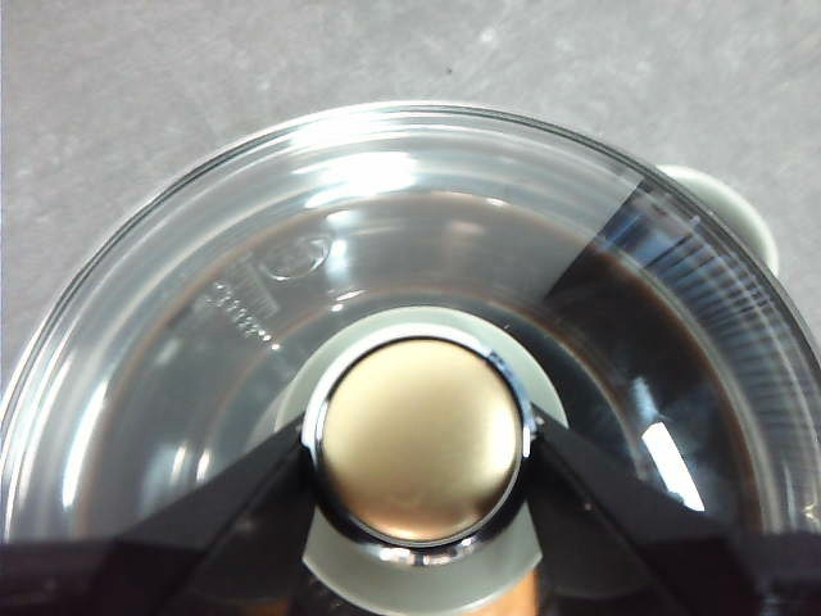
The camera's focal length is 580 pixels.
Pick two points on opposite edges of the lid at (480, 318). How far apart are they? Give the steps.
Physical size ≈ 23.0 cm
Edge pixels: (44, 324), (794, 315)
Size in pixels = √((794 - 44)² + (324 - 315)²) = 750 px
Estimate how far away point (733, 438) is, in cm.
18.2
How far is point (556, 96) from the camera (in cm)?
39.3
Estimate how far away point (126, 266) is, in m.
0.18
